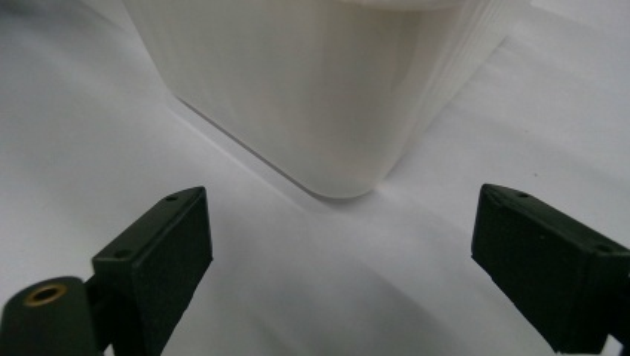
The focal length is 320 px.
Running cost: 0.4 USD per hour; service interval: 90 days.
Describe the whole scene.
A whitish, slightly translucent container with rounded corners stands on a white, lightly creased surface, with its upper part cut off by the top of the photo. Two black gripper fingers reach in from the lower left and lower right. Soft shadows fall across the surface.
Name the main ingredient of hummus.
Chickpeas
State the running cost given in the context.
0.4 USD per hour
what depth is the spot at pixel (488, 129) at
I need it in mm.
173 millimetres
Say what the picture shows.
It shows the lower part of a whitish container on a white surface, with a black gripper finger on each side.
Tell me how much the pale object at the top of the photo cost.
I can't tell its cost from a photo.
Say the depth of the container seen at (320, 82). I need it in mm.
84 millimetres
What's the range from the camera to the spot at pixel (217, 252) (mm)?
123 millimetres
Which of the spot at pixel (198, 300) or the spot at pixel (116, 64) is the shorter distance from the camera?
the spot at pixel (198, 300)
